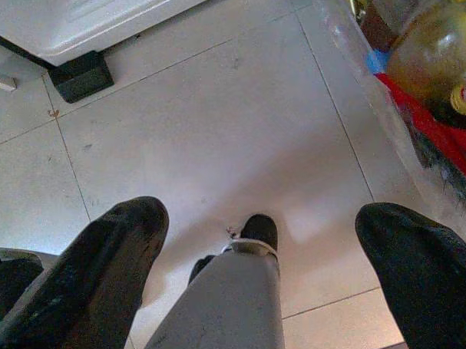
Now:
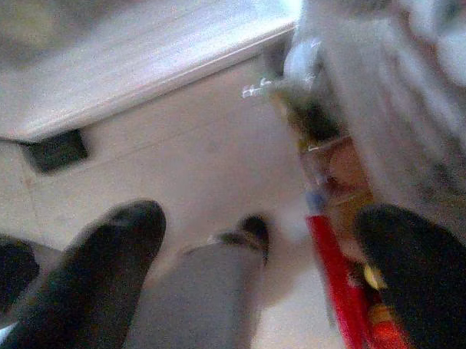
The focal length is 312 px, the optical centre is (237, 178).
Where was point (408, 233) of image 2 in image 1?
on the gripper
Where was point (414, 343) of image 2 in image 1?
on the gripper
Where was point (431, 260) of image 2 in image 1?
on the gripper
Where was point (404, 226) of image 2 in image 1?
on the gripper
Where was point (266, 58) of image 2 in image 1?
out of view
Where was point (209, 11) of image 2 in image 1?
out of view
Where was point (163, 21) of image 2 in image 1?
out of view
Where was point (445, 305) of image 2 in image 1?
on the gripper
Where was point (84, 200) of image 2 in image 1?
[107, 128]
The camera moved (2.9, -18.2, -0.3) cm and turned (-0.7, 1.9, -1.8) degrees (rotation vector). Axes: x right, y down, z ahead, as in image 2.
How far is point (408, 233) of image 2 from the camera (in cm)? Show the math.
Match in image 1: it moves with the camera, so can't triangulate
Depth ≈ 8.0 cm
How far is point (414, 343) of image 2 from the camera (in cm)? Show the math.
Match in image 1: it moves with the camera, so can't triangulate
Depth ≈ 7.0 cm
